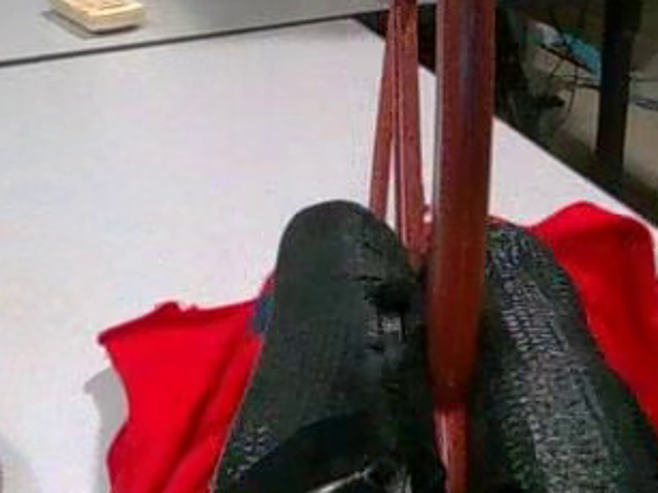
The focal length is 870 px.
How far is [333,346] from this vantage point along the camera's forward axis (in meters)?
0.065

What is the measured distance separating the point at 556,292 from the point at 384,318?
0.016 meters

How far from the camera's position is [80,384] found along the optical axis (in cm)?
31.7

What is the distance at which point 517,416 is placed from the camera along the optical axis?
0.063 meters

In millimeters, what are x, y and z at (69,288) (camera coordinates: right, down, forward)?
(-111, 18, 377)

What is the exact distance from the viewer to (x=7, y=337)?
0.345m

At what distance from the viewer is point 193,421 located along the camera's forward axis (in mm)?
247

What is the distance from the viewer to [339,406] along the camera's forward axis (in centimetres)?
6.1

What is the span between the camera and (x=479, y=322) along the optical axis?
0.226 ft

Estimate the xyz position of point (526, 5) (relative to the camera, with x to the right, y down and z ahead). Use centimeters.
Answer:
(18.3, -22.4, 78.8)

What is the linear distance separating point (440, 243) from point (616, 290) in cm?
17.8

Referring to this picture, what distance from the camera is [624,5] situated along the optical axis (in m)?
0.854

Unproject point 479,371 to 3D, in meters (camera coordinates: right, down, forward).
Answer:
(0.012, 0.010, 0.068)

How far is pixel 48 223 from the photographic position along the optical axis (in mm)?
429

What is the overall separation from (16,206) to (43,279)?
8.1cm
